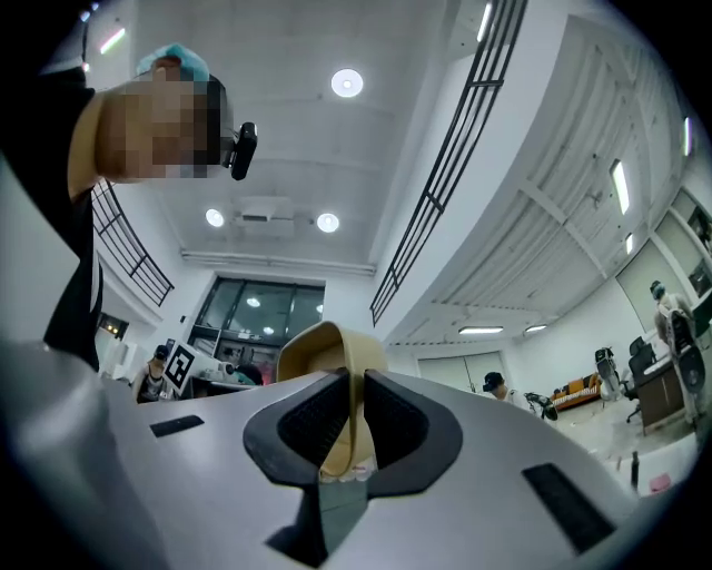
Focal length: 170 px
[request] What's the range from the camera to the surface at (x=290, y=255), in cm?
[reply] That's 467.9 centimetres.
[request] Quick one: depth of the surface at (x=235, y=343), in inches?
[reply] The camera is 135.5 inches from the surface at (x=235, y=343).
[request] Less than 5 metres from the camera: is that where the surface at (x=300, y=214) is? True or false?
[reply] True.
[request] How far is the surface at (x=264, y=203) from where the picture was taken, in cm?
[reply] About 348.8 centimetres from the camera.
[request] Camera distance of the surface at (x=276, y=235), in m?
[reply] About 4.176 metres from the camera.
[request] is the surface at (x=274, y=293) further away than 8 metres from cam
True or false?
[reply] False.
